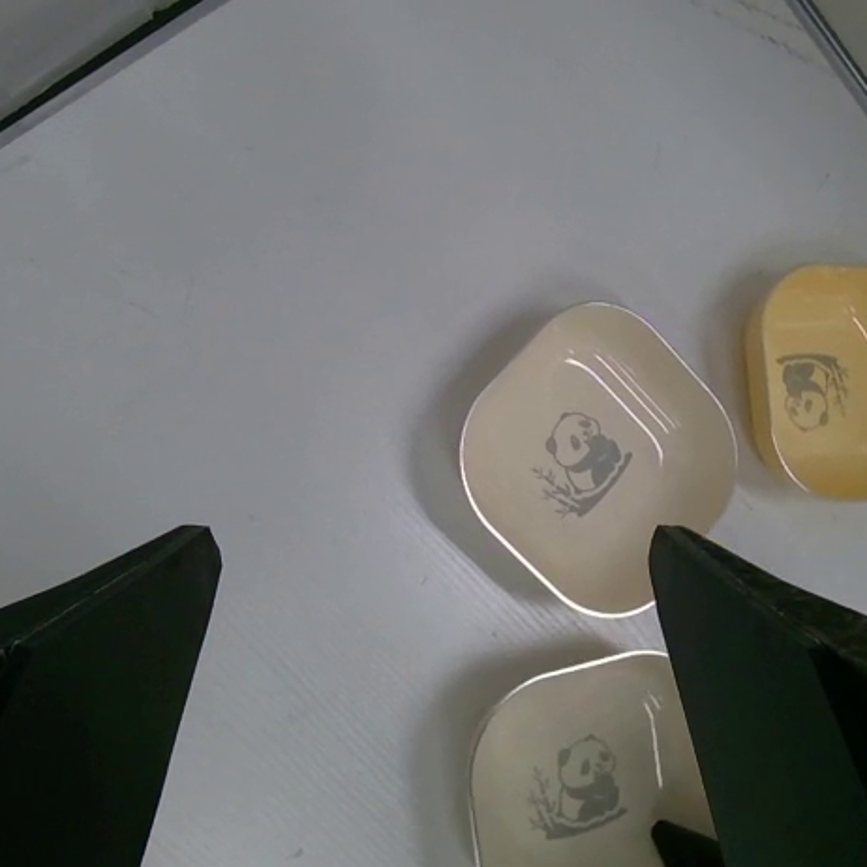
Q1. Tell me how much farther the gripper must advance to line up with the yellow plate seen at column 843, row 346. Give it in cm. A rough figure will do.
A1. Around 27 centimeters

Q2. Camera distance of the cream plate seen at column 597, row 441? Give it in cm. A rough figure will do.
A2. Around 41 centimeters

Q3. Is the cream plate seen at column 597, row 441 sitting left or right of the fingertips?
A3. Right

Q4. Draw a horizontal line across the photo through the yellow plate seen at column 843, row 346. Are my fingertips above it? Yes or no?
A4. No

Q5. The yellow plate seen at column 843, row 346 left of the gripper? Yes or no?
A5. No

